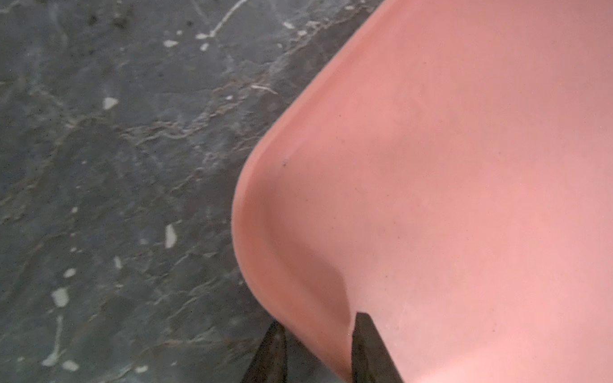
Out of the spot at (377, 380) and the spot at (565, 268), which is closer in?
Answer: Closer: the spot at (377, 380)
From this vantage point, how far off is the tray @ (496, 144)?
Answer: Roughly 0.104 m from the viewpoint.
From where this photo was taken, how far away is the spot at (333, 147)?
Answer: I'd say 0.104 m.
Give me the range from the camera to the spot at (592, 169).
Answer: It's roughly 0.105 m from the lens.
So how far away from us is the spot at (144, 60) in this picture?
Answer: The spot at (144, 60) sits about 0.100 m away.
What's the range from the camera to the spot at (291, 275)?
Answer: About 0.106 m from the camera.
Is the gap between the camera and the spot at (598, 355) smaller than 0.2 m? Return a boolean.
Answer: True
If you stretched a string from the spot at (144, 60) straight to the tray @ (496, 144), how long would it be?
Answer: They're about 0.125 m apart.
